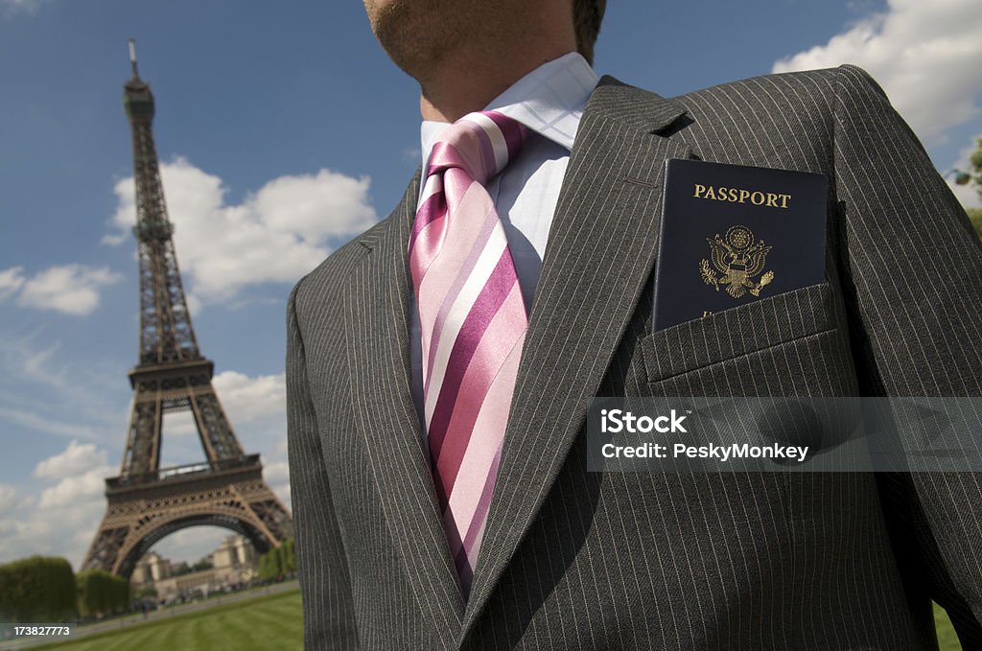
### How wide must the gripper open to fit around the navy blue passport cover?
78 mm

### How far away does the suit lapel seen at [578, 306] sit from the point where this was shot?
620 mm

### So how long's the tie knot?
60 mm

